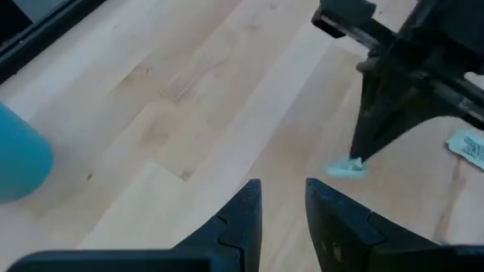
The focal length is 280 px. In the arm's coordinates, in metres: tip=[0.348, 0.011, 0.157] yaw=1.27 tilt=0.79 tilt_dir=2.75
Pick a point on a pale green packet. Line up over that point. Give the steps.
Pale green packet: at (469, 145)
Where the gripper would land: (254, 233)
Error right in the image: about 0.235 m
Error up in the image: about 0.091 m
Image right, in the arm's axes = (cos(yaw), sin(yaw)) = (cos(1.27), sin(1.27)) = (0.296, 0.955)
Image up, in the arm's axes = (-sin(yaw), cos(yaw)) = (-0.955, 0.296)
Move = error right * image right + error up * image up = 0.235 * (0.296, 0.955) + 0.091 * (-0.955, 0.296) = (-0.017, 0.251) m
Target = tip + move = (0.348, 0.011) + (-0.017, 0.251) = (0.331, 0.262) m
Length of the move = sqrt((-0.017)^2 + 0.251^2) = 0.252 m
Lined up to begin with (within 0.02 m)? 0.252 >= 0.02, so no
